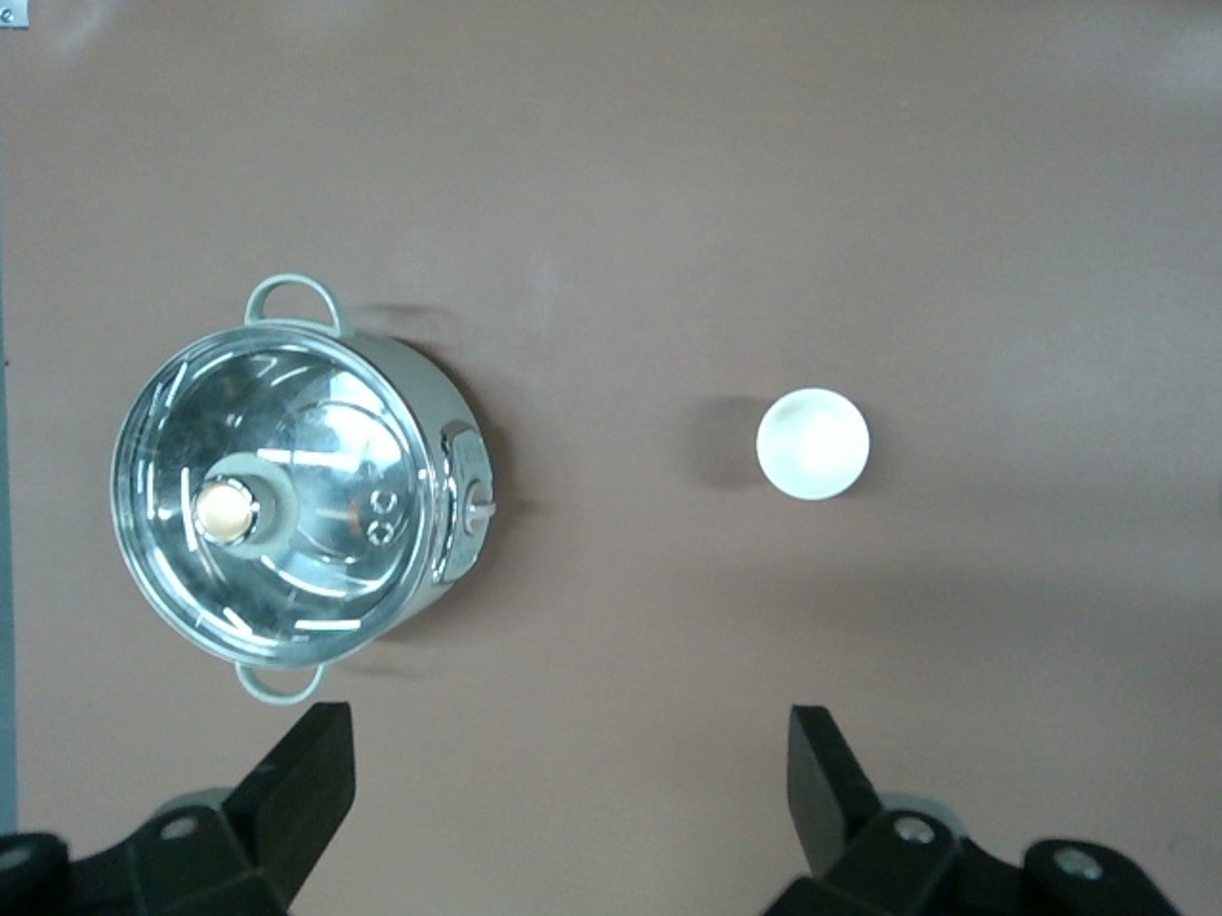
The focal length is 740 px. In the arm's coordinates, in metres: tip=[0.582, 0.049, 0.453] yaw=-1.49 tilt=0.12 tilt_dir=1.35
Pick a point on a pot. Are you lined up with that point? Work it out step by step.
Pot: pixel (281, 506)
Going straight down, the gripper lands at: (668, 510)
Error right in the picture ≈ -0.243 m
Error up in the picture ≈ 0.025 m
Picture right, in the arm's axes = (cos(yaw), sin(yaw)) = (cos(-1.49), sin(-1.49)) = (0.081, -0.997)
Picture up, in the arm's axes = (-sin(yaw), cos(yaw)) = (0.997, 0.081)
Move = error right * picture right + error up * picture up = -0.243 * (0.081, -0.997) + 0.025 * (0.997, 0.081) = (0.005, 0.244) m
Goal = tip + move = (0.582, 0.049) + (0.005, 0.244) = (0.587, 0.293) m
Distance to move = sqrt(0.005^2 + 0.244^2) = 0.244 m
Lined up (within 0.02 m)? 0.244 >= 0.02, so no
